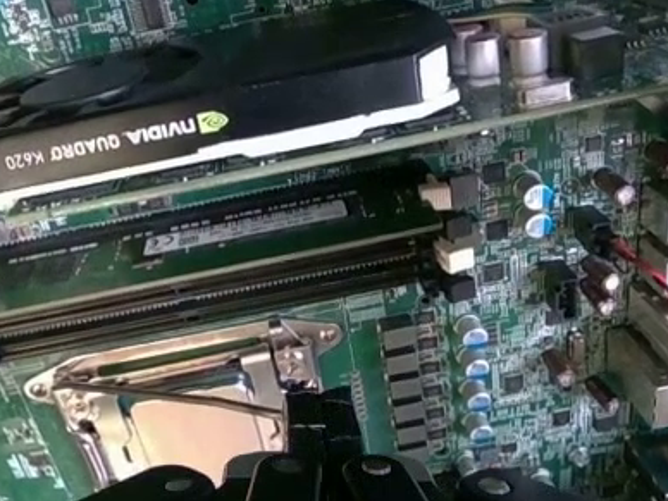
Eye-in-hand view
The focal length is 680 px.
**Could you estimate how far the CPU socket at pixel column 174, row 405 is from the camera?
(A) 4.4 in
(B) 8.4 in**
(B)

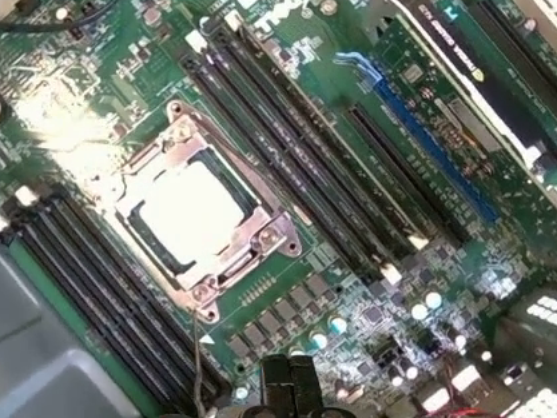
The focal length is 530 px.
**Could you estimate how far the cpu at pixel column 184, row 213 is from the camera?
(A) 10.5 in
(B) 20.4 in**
(A)

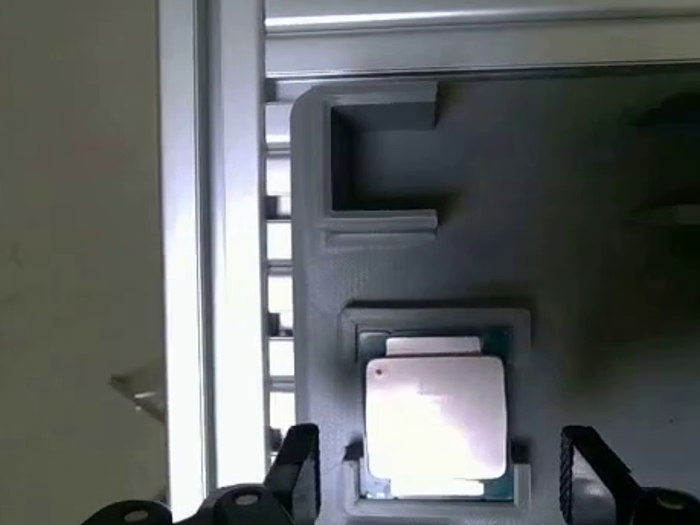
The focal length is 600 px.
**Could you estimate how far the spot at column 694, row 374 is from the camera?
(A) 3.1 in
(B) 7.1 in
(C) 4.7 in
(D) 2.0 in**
(B)

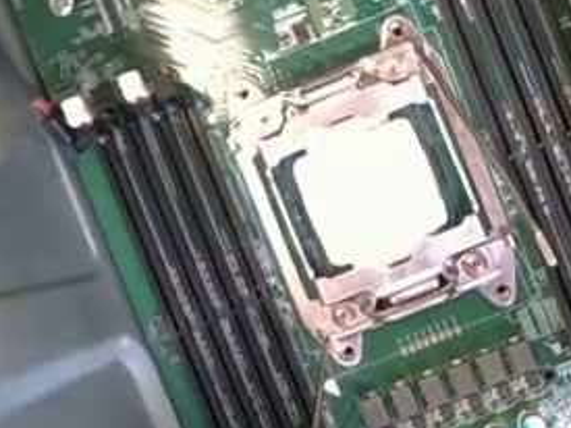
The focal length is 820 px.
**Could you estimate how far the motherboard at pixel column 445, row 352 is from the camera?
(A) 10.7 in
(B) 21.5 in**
(A)

